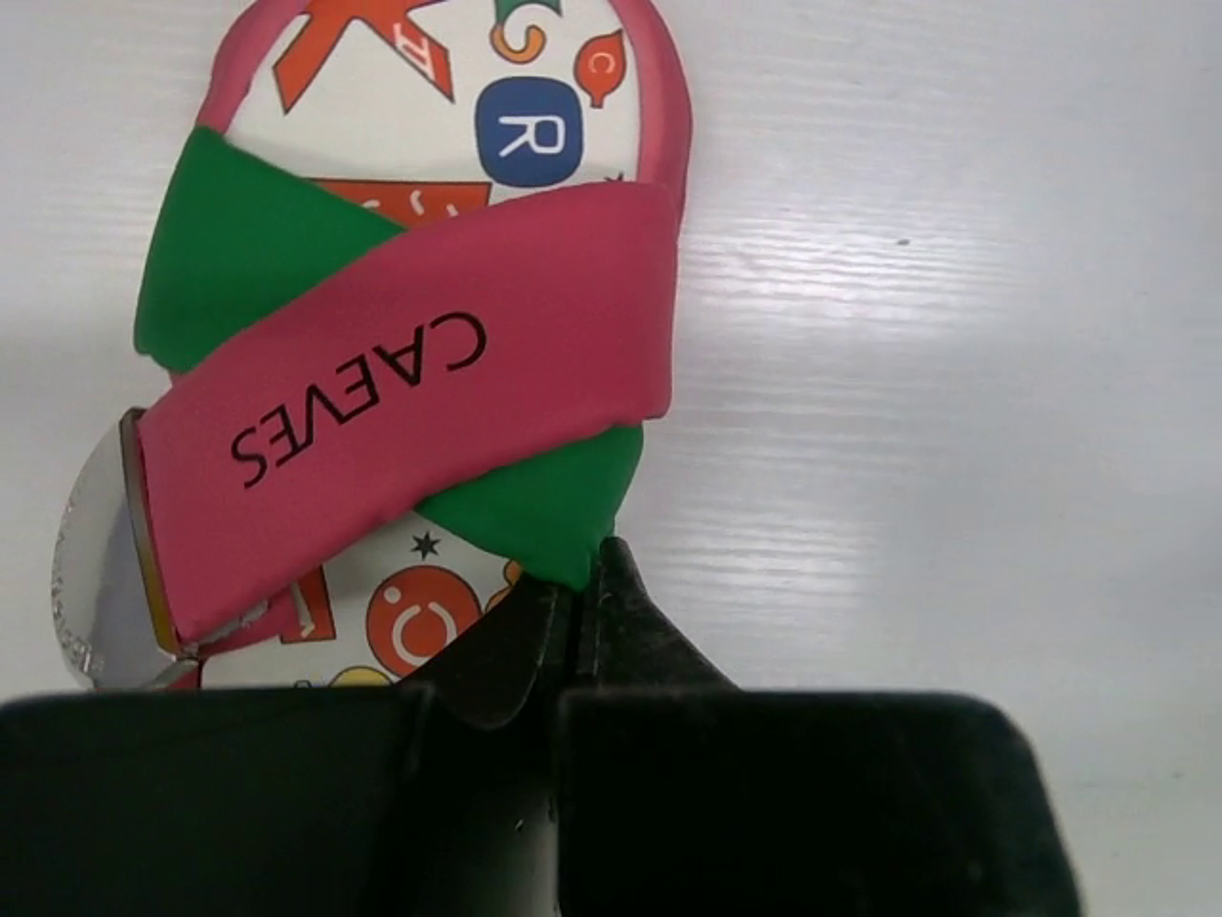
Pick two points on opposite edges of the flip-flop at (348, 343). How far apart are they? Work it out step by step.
True size ~ 9.9 cm
Edge pixels: (136, 343), (669, 343)
Size in pixels = 669 - 136 = 533 px
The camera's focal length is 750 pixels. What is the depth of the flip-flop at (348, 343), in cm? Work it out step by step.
Distance = focal length * true size / size in pixels = 750 * 9.9 / 533 = 13.9 cm
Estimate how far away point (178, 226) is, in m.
0.139
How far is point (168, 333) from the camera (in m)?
0.137
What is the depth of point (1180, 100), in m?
0.199
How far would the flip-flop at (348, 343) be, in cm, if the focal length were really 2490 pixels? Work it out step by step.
Distance = focal length * true size / size in pixels = 2490 * 9.9 / 533 = 46.2 cm
